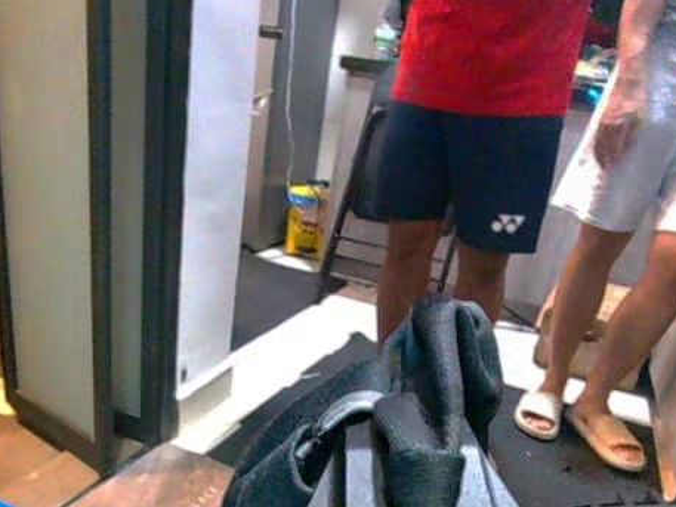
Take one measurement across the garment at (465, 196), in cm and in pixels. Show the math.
Physical size ≈ 21.9 cm
Edge pixels: (461, 239), (473, 117)
Size in the image = √((473 − 461)² + (239 − 117)²) = 123 px
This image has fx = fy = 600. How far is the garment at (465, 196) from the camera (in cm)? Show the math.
Distance from the camera = focal length × physical size ÷ size in the image = 600 × 21.9 ÷ 123 = 106.8 cm
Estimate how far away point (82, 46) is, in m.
0.85
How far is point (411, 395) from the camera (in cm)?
9.9
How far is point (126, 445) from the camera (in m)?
1.13
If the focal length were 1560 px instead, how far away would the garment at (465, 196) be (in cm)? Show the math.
Distance from the camera = focal length × physical size ÷ size in the image = 1560 × 21.9 ÷ 123 = 277.8 cm
